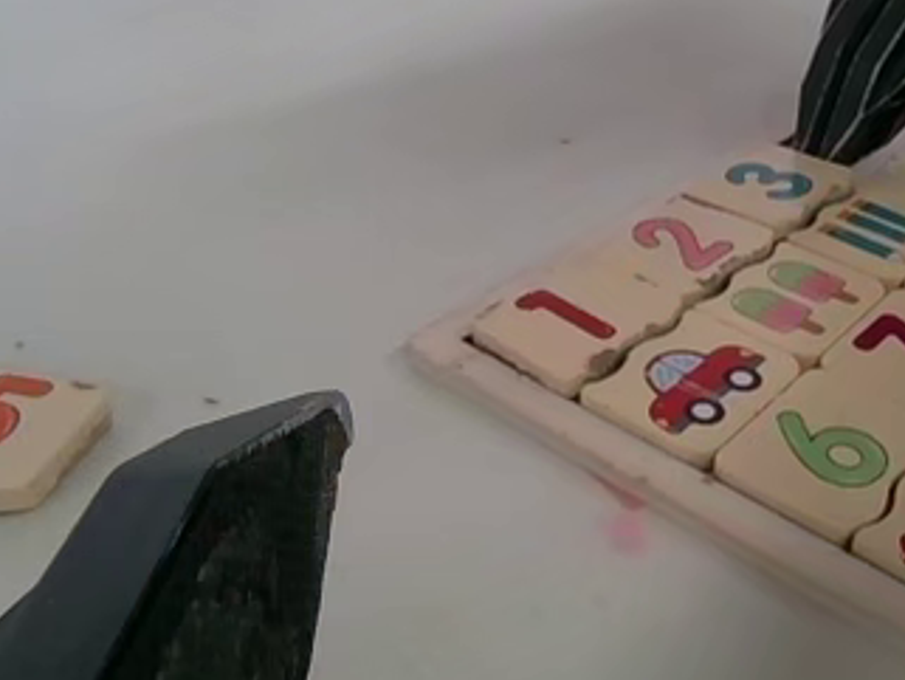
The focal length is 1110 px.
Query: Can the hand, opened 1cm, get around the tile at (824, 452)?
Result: No.
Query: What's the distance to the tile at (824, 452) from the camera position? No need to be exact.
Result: The distance from the camera to the tile at (824, 452) is 19cm.
